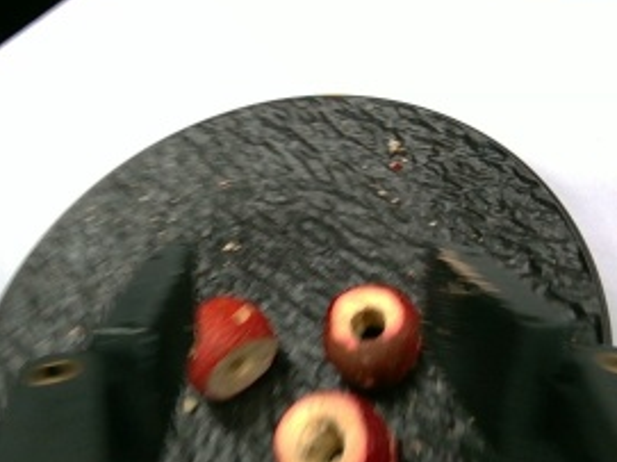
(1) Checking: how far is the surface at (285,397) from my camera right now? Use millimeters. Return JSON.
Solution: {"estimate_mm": 152}
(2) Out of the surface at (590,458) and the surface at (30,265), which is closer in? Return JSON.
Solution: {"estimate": "surface at (590,458)"}
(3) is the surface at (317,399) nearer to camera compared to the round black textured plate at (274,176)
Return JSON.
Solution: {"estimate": true}
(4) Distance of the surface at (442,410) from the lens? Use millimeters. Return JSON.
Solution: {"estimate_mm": 134}
